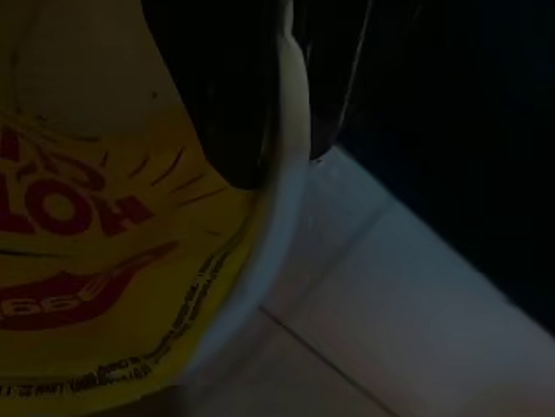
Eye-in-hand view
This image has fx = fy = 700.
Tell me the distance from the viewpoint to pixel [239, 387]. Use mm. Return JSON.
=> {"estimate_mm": 796}
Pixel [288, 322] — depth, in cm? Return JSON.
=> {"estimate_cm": 77.9}
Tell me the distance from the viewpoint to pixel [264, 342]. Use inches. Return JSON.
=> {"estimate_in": 30.9}
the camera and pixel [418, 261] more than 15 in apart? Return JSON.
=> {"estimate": true}
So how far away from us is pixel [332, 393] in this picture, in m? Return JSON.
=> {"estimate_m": 0.801}
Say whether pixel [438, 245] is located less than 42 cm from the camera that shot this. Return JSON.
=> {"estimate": false}
